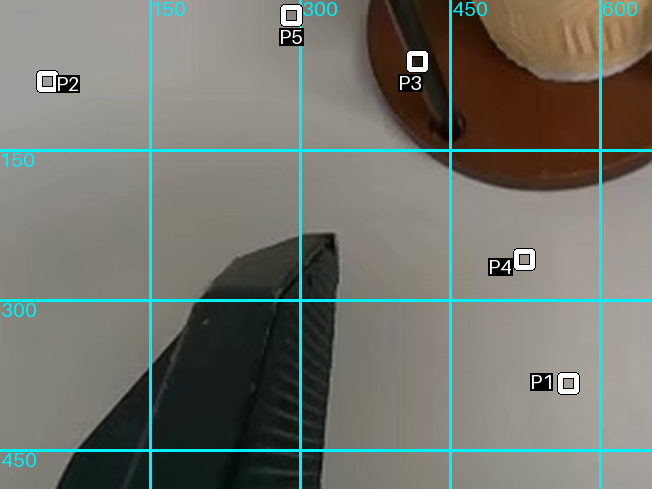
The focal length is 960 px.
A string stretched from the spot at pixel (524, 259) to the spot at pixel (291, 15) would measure ten centimetres.
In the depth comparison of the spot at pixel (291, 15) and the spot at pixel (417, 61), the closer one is the spot at pixel (417, 61).
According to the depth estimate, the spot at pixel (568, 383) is twenty-three centimetres from the camera.
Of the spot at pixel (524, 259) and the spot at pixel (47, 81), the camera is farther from the spot at pixel (47, 81).
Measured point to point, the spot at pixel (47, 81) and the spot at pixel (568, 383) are eighteen centimetres apart.
